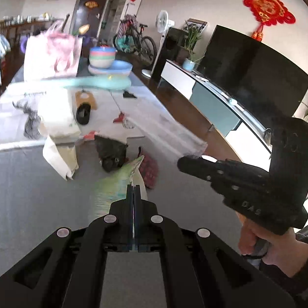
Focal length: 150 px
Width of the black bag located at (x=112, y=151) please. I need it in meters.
0.050 meters

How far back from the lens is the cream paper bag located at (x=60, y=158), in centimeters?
22.6 centimeters

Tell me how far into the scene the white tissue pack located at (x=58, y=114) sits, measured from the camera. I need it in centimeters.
32.4 centimeters

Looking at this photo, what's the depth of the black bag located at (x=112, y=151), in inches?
10.1 inches

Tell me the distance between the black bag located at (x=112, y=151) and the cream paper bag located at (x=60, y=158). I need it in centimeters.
8.9 centimeters

